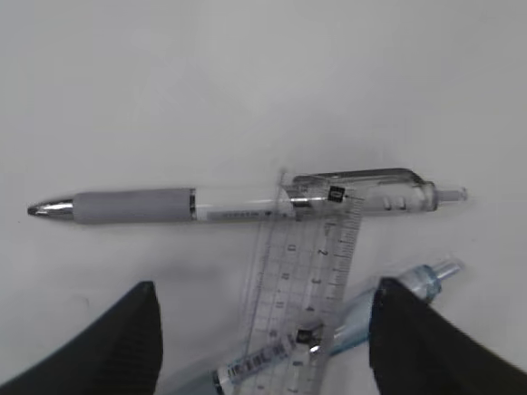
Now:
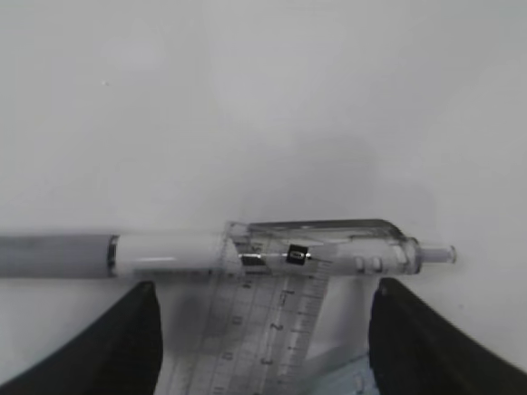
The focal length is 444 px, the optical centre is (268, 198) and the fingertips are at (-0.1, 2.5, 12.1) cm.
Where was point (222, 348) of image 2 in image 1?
[281, 270]
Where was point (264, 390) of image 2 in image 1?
[315, 305]
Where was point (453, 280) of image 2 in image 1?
[465, 215]
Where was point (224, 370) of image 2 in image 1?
[283, 287]
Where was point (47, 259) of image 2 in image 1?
[144, 206]
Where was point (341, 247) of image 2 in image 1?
[371, 190]
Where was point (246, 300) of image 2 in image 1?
[298, 232]
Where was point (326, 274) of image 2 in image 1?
[359, 210]
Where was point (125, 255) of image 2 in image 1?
[201, 203]
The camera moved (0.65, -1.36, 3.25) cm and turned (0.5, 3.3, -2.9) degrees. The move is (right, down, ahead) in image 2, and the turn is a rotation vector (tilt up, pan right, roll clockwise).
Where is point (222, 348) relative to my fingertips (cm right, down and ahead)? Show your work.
Same point in image 1: (281, 270)
Lens distortion: small
Without the rotation = (281, 270) rotated by (-0.5, -3.3, 2.9) degrees = (252, 274)
Disparity in y = 274 - 348 = -74 px
Pixels from centre = 274 - 198 = 76 px
Depth = (focal length × move down - pixels from centre × move ahead) / disparity = (444 × (-1.36) - 76 × 3.25) / (-74) = (-603.84 - 247) / (-74) = -850.84 / (-74) = 11.5 cm
Right of the camera = (x - centre x) × depth / focal length = (222 - 268) × 11.5 / 444 = -1.2 cm
Down from the camera = (y - centre y) × depth / focal length = (348 - 198) × 11.5 / 444 = 3.9 cm
Offset = (right, down, depth) - fingertips = (-1.2, 3.9, 11.5) - (-0.1, 2.5, 12.1) = (-1.1, 1.4, -0.6) cm
Between the fingers? yes
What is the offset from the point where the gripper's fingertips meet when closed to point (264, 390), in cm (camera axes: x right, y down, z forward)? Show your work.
Same point in image 1: (315, 305)
Lens distortion: small
Without the rotation = (315, 305) rotated by (-0.5, -3.3, 2.9) degrees = (284, 310)
Disparity in y = 310 - 390 = -80 px
Pixels from centre = 310 - 198 = 112 px
Depth = (focal length × move down - pixels from centre × move ahead) / disparity = (444 × (-1.36) - 112 × 3.25) / (-80) = (-603.84 - 364) / (-80) = -967.84 / (-80) = 12.1 cm
Right of the camera = (x - centre x) × depth / focal length = (264 - 268) × 12.1 / 444 = -0.1 cm
Down from the camera = (y - centre y) × depth / focal length = (390 - 198) × 12.1 / 444 = 5.2 cm
Offset = (right, down, depth) - fingertips = (-0.1, 5.2, 12.1) - (-0.1, 2.5, 12.1) = (0.0, 2.7, 0.0) cm
Between the fingers? no
